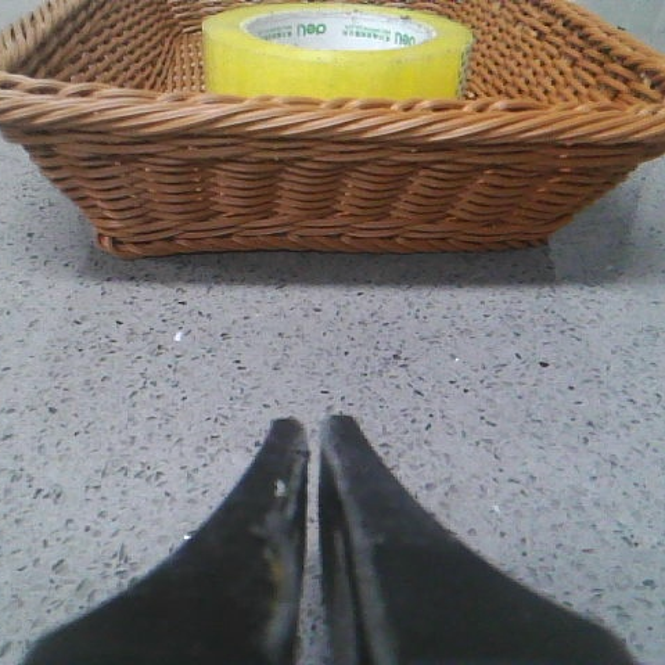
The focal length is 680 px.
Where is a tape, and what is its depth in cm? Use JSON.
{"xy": [286, 65], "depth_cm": 24.1}
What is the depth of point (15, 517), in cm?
15.9
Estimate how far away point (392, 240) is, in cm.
25.2
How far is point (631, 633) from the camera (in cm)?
14.2
